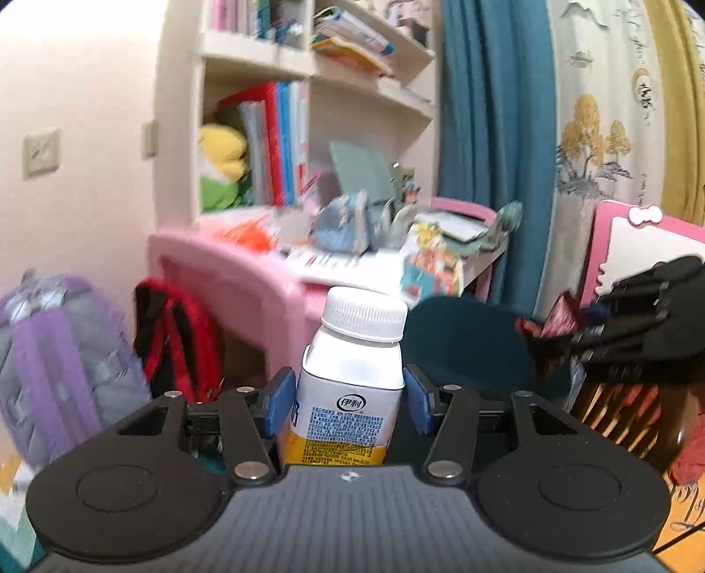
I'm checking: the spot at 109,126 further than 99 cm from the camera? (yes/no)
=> no
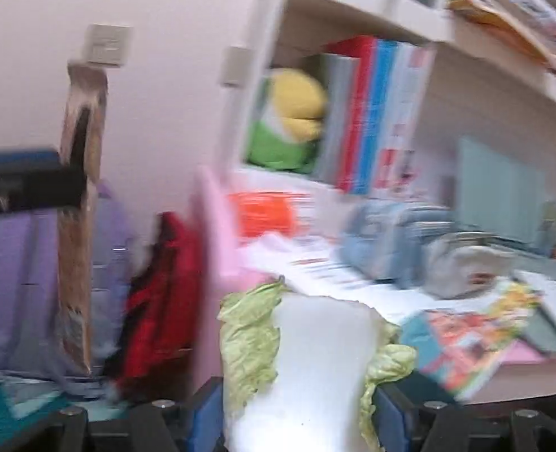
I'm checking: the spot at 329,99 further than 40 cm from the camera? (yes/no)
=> yes
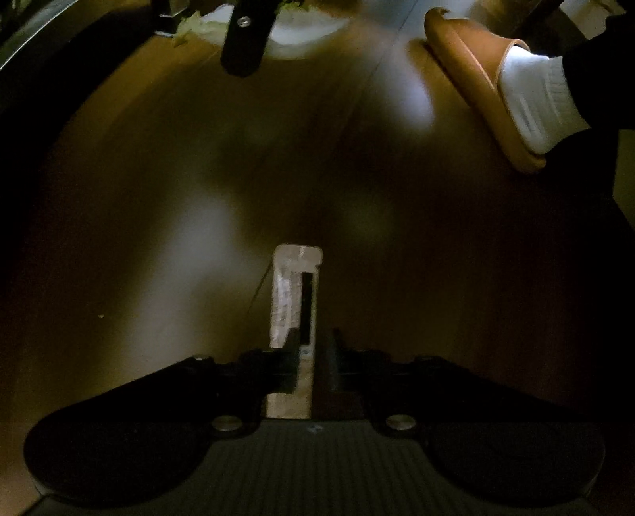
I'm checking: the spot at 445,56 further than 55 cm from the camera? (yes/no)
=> no
